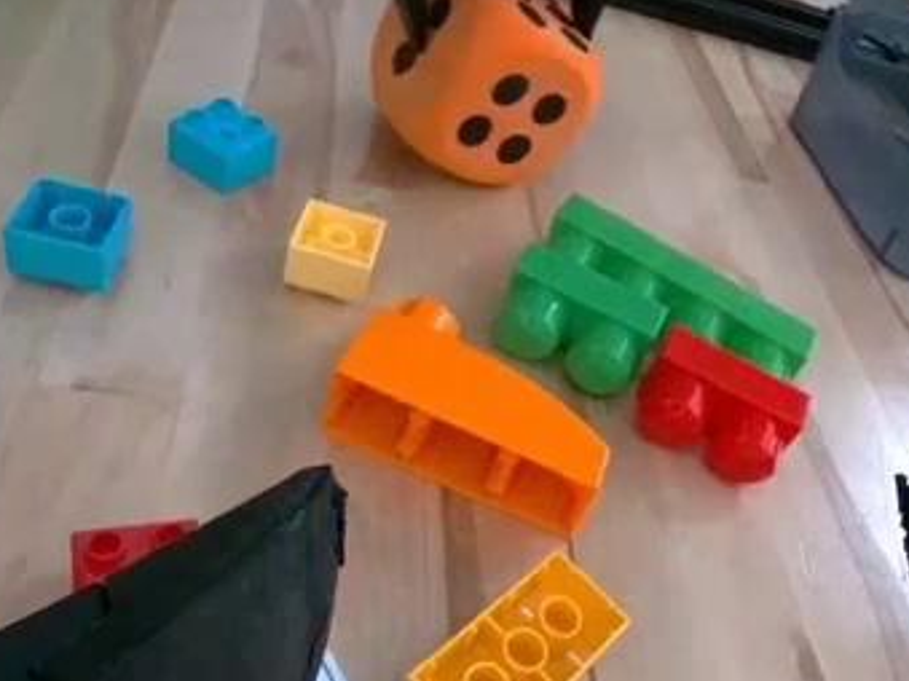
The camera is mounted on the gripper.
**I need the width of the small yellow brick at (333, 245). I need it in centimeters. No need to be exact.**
3 centimeters.

